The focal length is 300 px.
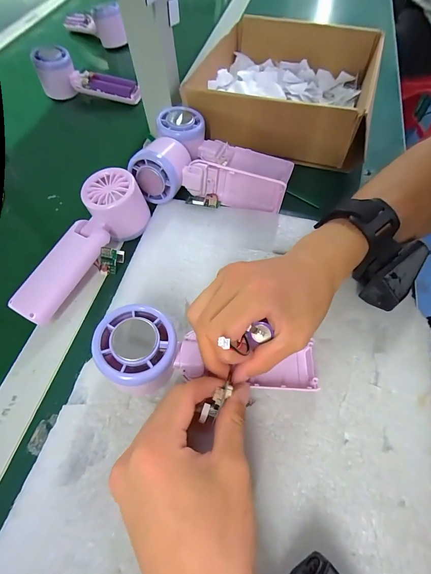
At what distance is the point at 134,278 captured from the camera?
29.0 centimetres

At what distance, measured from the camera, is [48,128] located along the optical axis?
1.756ft

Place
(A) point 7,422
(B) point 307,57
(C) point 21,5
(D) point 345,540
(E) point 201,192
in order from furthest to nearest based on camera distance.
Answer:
(C) point 21,5
(B) point 307,57
(E) point 201,192
(A) point 7,422
(D) point 345,540

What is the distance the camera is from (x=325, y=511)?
0.644ft

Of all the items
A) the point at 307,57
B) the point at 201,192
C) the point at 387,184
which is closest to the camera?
the point at 387,184

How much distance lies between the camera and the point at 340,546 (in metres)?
0.188

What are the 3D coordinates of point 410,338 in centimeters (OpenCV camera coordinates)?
(16.5, 4.4, 25.2)

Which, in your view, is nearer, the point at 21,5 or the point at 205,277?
the point at 205,277

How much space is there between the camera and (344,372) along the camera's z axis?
241mm

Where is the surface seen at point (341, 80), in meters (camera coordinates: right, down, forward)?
(0.184, -0.302, 0.434)

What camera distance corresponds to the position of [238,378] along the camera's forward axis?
0.210 m

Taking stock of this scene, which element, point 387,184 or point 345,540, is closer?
point 345,540

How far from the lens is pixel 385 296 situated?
0.246 meters

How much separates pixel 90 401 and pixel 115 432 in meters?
0.032

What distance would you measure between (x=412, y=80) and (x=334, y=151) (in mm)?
1041

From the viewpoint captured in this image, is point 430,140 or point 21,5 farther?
point 21,5

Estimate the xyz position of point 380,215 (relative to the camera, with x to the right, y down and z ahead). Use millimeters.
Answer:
(135, -58, 243)

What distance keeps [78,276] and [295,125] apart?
0.285 m

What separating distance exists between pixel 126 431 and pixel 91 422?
0.029 m

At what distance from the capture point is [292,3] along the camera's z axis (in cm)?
74.0

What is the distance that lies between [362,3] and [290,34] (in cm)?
53.1

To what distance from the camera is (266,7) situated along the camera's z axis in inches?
28.42

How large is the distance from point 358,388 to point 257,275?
0.420ft
